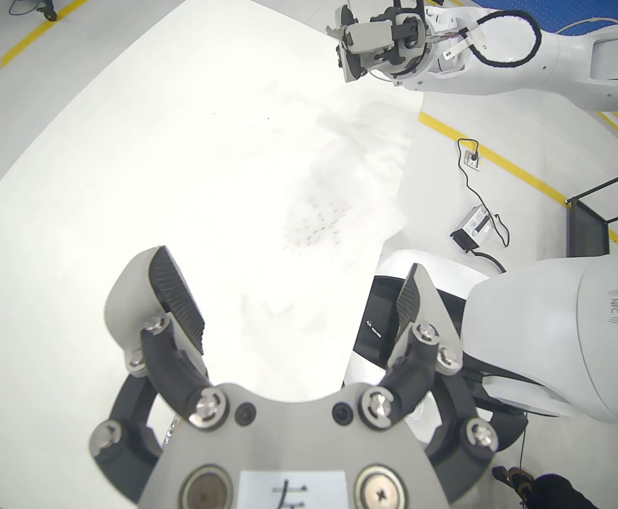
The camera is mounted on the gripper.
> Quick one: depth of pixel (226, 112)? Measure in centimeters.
41 centimeters.
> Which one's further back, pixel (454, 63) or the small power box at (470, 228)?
The small power box at (470, 228).
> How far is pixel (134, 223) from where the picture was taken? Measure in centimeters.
33 centimeters.
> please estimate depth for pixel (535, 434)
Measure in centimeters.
110 centimeters.
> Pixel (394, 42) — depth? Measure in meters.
0.21 meters.
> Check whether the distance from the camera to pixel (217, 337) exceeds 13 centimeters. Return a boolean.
True
